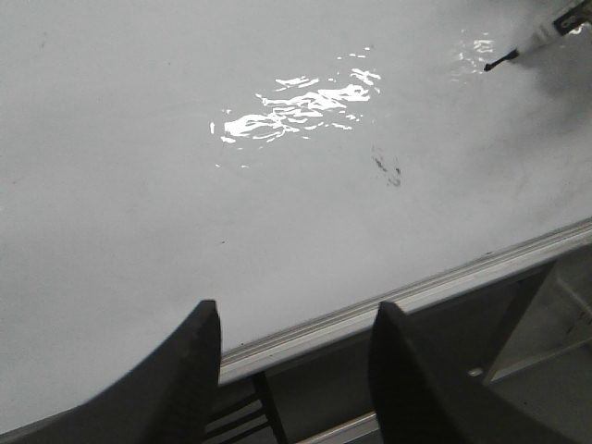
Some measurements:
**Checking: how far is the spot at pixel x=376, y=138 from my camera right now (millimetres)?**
About 279 millimetres.

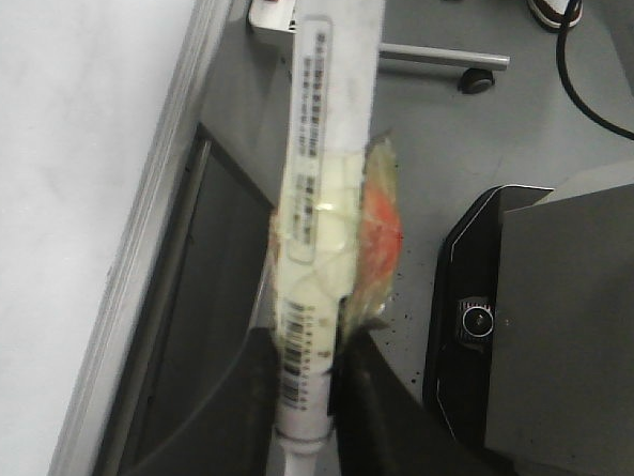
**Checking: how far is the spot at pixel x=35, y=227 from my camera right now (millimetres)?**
About 228 millimetres.

